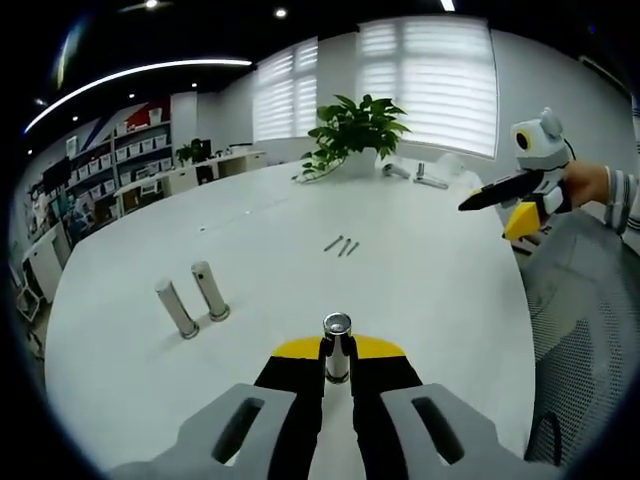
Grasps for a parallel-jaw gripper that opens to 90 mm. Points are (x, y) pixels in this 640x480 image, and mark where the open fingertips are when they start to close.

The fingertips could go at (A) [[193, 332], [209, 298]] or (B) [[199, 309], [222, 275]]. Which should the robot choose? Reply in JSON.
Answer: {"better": "B", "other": "finger_hits_object"}

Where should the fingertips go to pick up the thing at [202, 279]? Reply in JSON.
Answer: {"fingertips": [[192, 298], [226, 283]]}

